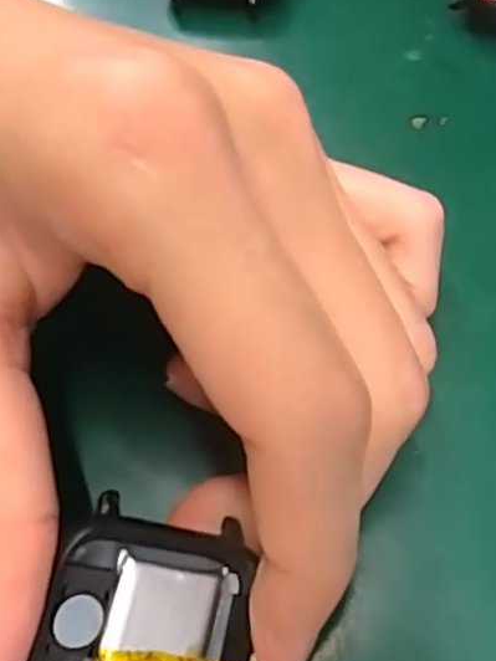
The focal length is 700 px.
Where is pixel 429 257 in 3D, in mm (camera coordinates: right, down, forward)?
(38, -15, 145)

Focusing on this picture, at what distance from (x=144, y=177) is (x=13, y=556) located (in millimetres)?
54

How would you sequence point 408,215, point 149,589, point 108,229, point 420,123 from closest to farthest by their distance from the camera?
point 108,229
point 149,589
point 408,215
point 420,123

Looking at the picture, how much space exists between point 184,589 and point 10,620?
2.9 cm

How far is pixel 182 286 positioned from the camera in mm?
95

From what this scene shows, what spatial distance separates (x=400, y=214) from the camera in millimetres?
144

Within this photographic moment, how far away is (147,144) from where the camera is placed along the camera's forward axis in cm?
9.0

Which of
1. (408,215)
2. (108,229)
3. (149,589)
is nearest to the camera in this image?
(108,229)

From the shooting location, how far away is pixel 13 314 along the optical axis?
0.12 meters

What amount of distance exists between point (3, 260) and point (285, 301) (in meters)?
0.05

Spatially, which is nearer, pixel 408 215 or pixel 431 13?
pixel 408 215

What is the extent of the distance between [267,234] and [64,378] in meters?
0.06

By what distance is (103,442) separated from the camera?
0.476 feet

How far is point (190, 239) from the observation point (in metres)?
0.09

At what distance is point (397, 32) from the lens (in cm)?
20.1

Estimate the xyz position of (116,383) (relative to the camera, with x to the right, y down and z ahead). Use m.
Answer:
(-0.026, 0.010, 0.143)

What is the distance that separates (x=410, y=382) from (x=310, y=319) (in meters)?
0.03

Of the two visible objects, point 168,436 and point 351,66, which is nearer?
point 168,436

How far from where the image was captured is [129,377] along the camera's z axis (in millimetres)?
143

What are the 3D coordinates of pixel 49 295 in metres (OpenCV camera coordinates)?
(-0.033, -0.006, 0.120)

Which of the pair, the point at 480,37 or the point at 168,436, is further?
the point at 480,37

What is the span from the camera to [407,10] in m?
0.20
